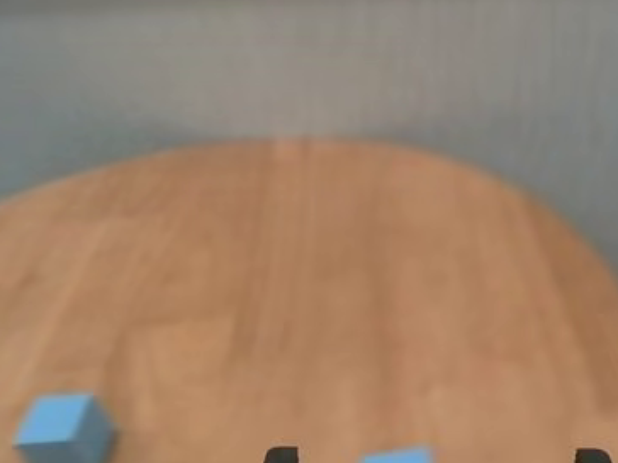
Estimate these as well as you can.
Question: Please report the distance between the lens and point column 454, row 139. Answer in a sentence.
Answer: The z-distance from the camera to point column 454, row 139 is 0.569 meters.

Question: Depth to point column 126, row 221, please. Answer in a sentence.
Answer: The image puts point column 126, row 221 at a depth of 0.550 meters.

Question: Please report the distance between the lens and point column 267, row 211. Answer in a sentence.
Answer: Point column 267, row 211 sits 0.522 meters from the camera.

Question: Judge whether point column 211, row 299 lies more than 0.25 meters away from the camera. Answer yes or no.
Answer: Yes

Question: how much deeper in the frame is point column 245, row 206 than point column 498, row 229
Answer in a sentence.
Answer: Depth-wise, point column 245, row 206 exceeds point column 498, row 229 by 0.093 meters.

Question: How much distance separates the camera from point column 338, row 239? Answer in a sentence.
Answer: Measured from the camera, point column 338, row 239 is 0.471 meters away.

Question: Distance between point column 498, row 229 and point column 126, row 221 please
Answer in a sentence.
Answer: The direct distance between point column 498, row 229 and point column 126, row 221 works out to 0.290 meters.

